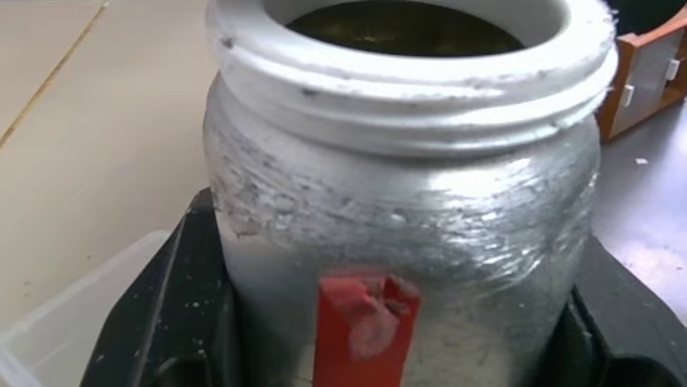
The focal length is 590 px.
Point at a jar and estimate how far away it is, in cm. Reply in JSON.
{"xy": [434, 171], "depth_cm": 5.3}
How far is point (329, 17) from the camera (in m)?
0.071
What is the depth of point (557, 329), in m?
0.067
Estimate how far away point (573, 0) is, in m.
0.062
